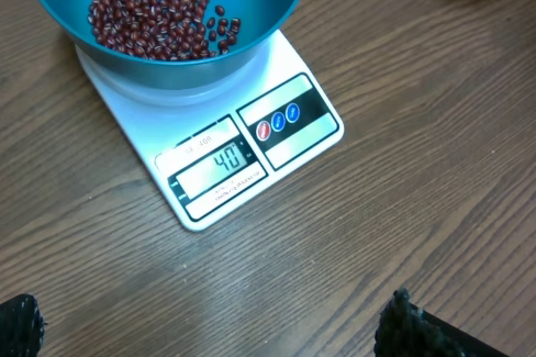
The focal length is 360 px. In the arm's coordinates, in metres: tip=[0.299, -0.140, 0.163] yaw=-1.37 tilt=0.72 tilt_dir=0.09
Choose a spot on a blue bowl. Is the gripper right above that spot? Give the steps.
Blue bowl: pixel (263, 8)
Spot straight below the gripper: (193, 295)
Error right in the picture ≈ 0.044 m
Error up in the picture ≈ 0.200 m
Picture right, in the arm's axes = (cos(yaw), sin(yaw)) = (cos(-1.37), sin(-1.37)) = (0.199, -0.980)
Picture up, in the arm's axes = (-sin(yaw), cos(yaw)) = (0.980, 0.199)
Move = error right × picture right + error up × picture up = 0.044 × (0.199, -0.980) + 0.200 × (0.980, 0.199) = (0.205, -0.003) m
Target = tip + move = (0.299, -0.140) + (0.205, -0.003) = (0.504, -0.143) m
Distance to move = √(0.205² + (-0.003)²) = 0.205 m
Lined up (within 0.02 m)? 0.205 ≥ 0.02, so no
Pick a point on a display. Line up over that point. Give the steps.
Display: pixel (223, 162)
Spot straight below the gripper: (193, 295)
Error right in the picture ≈ 0.019 m
Error up in the picture ≈ 0.095 m
Picture right, in the arm's axes = (cos(yaw), sin(yaw)) = (cos(-1.37), sin(-1.37)) = (0.199, -0.980)
Picture up, in the arm's axes = (-sin(yaw), cos(yaw)) = (0.980, 0.199)
Move = error right × picture right + error up × picture up = 0.019 × (0.199, -0.980) + 0.095 × (0.980, 0.199) = (0.097, 0.000) m
Target = tip + move = (0.299, -0.140) + (0.097, 0.000) = (0.396, -0.140) m
Distance to move = √(0.097² + 0.000²) = 0.097 m
Lined up already (within 0.02 m)? 0.097 ≥ 0.02, so no
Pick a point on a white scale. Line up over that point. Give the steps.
White scale: pixel (223, 135)
Spot straight below the gripper: (193, 295)
Error right in the picture ≈ 0.019 m
Error up in the picture ≈ 0.115 m
Picture right, in the arm's axes = (cos(yaw), sin(yaw)) = (cos(-1.37), sin(-1.37)) = (0.199, -0.980)
Picture up, in the arm's axes = (-sin(yaw), cos(yaw)) = (0.980, 0.199)
Move = error right × picture right + error up × picture up = 0.019 × (0.199, -0.980) + 0.115 × (0.980, 0.199) = (0.116, 0.004) m
Target = tip + move = (0.299, -0.140) + (0.116, 0.004) = (0.415, -0.136) m
Distance to move = √(0.116² + 0.004²) = 0.116 m
Lined up already (within 0.02 m)? 0.116 ≥ 0.02, so no
